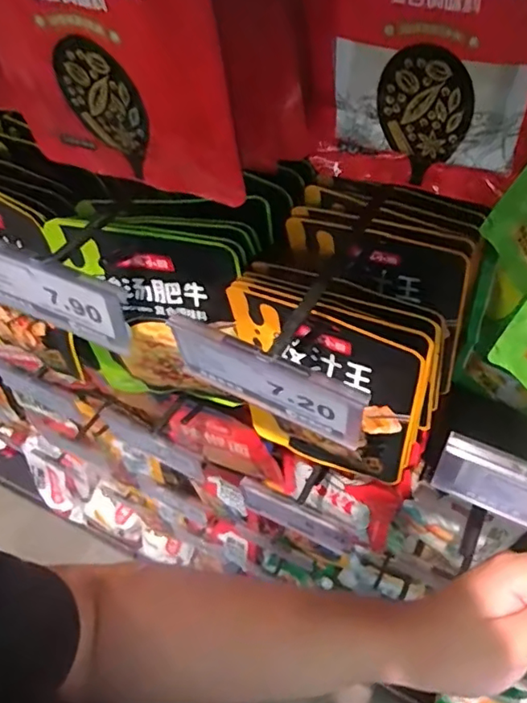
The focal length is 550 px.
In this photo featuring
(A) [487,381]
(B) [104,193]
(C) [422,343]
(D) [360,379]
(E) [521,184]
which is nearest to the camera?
(E) [521,184]

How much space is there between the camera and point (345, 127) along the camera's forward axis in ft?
0.887

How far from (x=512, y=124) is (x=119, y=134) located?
7.23 inches

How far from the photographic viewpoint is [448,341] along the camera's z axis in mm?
396

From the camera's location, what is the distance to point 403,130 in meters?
0.251

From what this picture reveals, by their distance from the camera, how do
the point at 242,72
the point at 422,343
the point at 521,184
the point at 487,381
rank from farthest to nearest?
the point at 487,381
the point at 422,343
the point at 242,72
the point at 521,184

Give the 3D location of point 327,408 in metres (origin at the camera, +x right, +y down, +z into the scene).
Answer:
(0.031, 0.026, 0.253)

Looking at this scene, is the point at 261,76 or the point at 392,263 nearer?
the point at 261,76

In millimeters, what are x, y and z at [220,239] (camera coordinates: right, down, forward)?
(-25, -70, 346)

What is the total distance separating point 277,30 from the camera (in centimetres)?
23.8

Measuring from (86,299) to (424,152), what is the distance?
18.4cm

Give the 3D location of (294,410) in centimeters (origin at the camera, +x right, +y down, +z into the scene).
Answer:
(1.6, 2.8, 26.9)

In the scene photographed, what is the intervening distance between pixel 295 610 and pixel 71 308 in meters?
0.236

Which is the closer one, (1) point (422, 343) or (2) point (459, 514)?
(1) point (422, 343)

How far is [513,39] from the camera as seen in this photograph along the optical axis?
0.661ft

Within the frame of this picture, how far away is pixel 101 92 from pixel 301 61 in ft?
0.296

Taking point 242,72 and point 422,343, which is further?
point 422,343

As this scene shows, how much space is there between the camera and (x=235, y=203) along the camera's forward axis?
0.915 feet

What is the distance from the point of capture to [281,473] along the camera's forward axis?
0.622 metres

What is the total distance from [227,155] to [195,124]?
0.063 ft

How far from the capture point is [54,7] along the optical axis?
0.743 ft

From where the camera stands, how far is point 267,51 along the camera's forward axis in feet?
0.805

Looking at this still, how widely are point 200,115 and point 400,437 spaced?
23.6cm
